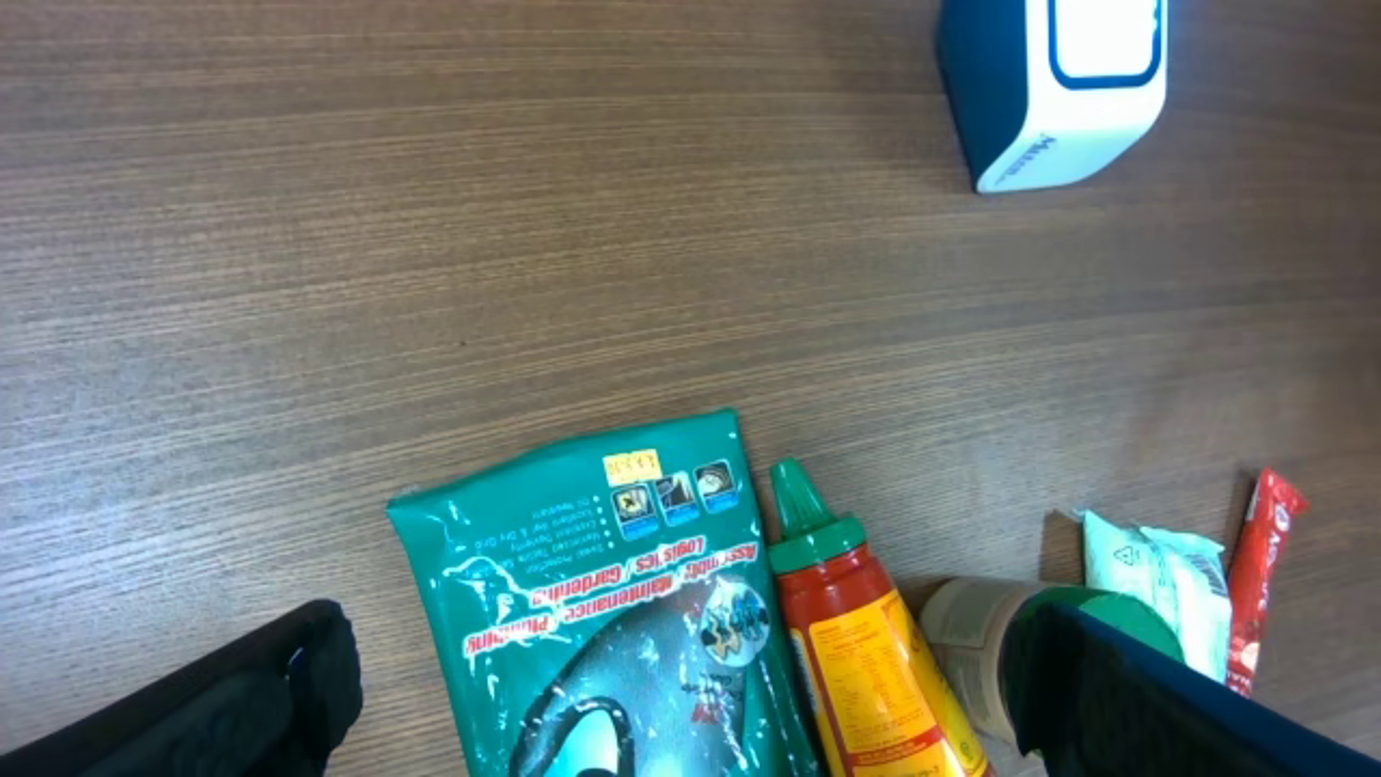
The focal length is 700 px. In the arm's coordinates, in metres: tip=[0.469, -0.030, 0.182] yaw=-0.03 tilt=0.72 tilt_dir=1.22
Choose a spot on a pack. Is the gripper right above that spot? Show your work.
Pack: at (588, 553)
Where the gripper would land: (562, 577)
Offset right in the picture ≈ 0.009 m
Offset up in the picture ≈ 0.009 m
Picture right, in the arm's axes = (cos(yaw), sin(yaw)) = (cos(-0.03), sin(-0.03)) = (1.000, -0.030)
Picture up, in the arm's axes = (-sin(yaw), cos(yaw)) = (0.030, 1.000)
Move = offset right × picture right + offset up × picture up = 0.009 × (1.000, -0.030) + 0.009 × (0.030, 1.000) = (0.009, 0.009) m
New position = tip + move = (0.469, -0.030) + (0.009, 0.009) = (0.478, -0.021) m
Length of the move = √(0.009² + 0.009²) = 0.013 m
Lined up (within 0.02 m)? 0.013 < 0.02, so yes
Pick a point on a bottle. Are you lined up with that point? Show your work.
Bottle: at (885, 704)
Where the gripper would land: (562, 577)
Offset right in the picture ≈ 0.116 m
Offset up in the picture ≈ -0.044 m
Picture right, in the arm's axes = (cos(yaw), sin(yaw)) = (cos(-0.03), sin(-0.03)) = (1.000, -0.030)
Picture up, in the arm's axes = (-sin(yaw), cos(yaw)) = (0.030, 1.000)
Move = offset right × picture right + offset up × picture up = 0.116 × (1.000, -0.030) + (-0.044) × (0.030, 1.000) = (0.115, -0.047) m
New position = tip + move = (0.469, -0.030) + (0.115, -0.047) = (0.584, -0.077) m
Length of the move = √(0.115² + (-0.047)²) = 0.124 m
Lined up (within 0.02 m)? 0.124 ≥ 0.02, so no
